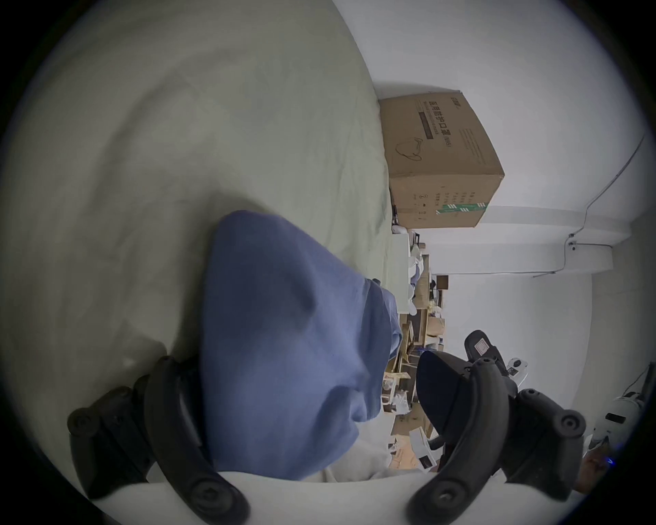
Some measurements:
In this picture, how far from the camera is the spot at (x=232, y=202)? Answer in centimeters. A rough figure will do. Number only.
9
In this picture, how far from the camera is the spot at (x=162, y=239)? Answer in centimeters. A rough figure will do. Number only.
5
In this picture, how far from the camera is the spot at (x=437, y=120)? Answer in centimeters. A rough figure will do. Number only.
66
